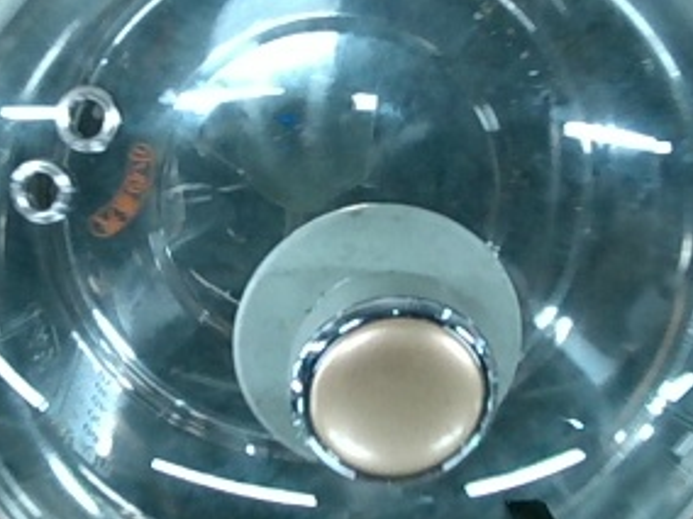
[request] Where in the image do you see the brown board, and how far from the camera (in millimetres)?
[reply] not in frame
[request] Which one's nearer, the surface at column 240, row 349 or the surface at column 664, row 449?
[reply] the surface at column 240, row 349
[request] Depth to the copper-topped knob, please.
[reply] 208 millimeters
